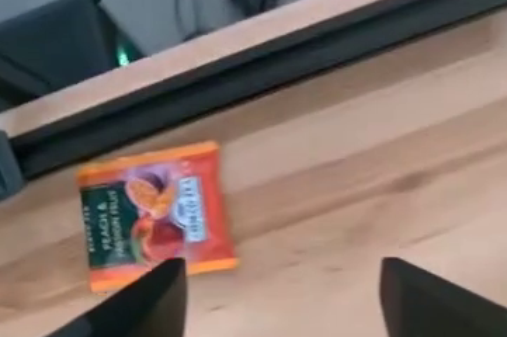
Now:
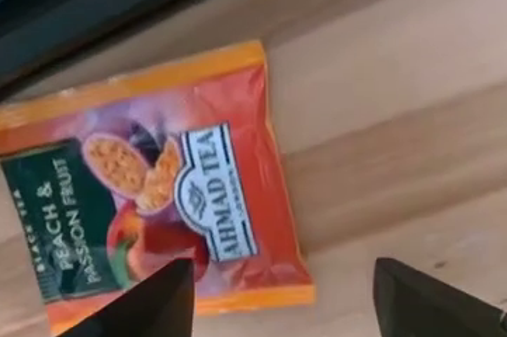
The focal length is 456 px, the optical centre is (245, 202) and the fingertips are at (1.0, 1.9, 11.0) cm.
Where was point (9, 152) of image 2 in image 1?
[86, 186]
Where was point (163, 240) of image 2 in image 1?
[162, 232]
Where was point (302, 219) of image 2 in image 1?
[233, 225]
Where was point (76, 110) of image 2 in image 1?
[125, 167]
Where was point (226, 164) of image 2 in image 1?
[197, 195]
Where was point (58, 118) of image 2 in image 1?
[115, 170]
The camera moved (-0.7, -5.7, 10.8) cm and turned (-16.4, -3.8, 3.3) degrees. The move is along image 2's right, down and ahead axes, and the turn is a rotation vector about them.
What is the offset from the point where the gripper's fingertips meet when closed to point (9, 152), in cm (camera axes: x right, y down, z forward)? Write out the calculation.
Match in image 1: (86, 186)
Lens distortion: small
Corrected for the turn = (86, 186) rotated by (16.4, 3.8, -3.3) degrees = (108, 61)
Shift in x = 108 - 9 = 99 px
Pixels from centre = 108 - 245 = -137 px
Depth = (focal length * move right - pixels from centre * move ahead) / shift = (456 * (-0.7) - (-137) * 10.8) / 99 = (-319.2 - (-1479.6)) / 99 = 1160.4 / 99 = 11.7 cm
Right of the camera = (x - centre x) * depth / focal length = (9 - 245) * 11.7 / 456 = -6.1 cm
Down from the camera = (y - centre y) * depth / focal length = (152 - 202) * 11.7 / 456 = -1.3 cm
Offset = (right, down, depth) - fingertips = (-6.1, -1.3, 11.7) - (1.0, 1.9, 11.0) = (-7.1, -3.2, 0.7) cm
Between the fingers? no
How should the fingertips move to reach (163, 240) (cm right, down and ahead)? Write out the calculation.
Match in image 1: (162, 232)
Lens distortion: small
Corrected for the turn = (162, 232) rotated by (16.4, 3.8, -3.3) degrees = (190, 104)
Shift in y = 104 - 240 = -136 px
Pixels from centre = 104 - 202 = -98 px
Depth = (focal length * move down - pixels from centre * move ahead) / shift = (456 * (-5.7) - (-98) * 10.8) / (-136) = (-2599.2 - (-1058.4)) / (-136) = -1540.8 / (-136) = 11.3 cm
Right of the camera = (x - centre x) * depth / focal length = (163 - 245) * 11.3 / 456 = -2.0 cm
Down from the camera = (y - centre y) * depth / focal length = (240 - 202) * 11.3 / 456 = 0.9 cm
Offset = (right, down, depth) - fingertips = (-2.0, 0.9, 11.3) - (1.0, 1.9, 11.0) = (-3.0, -1.0, 0.3) cm
Between the fingers? maybe
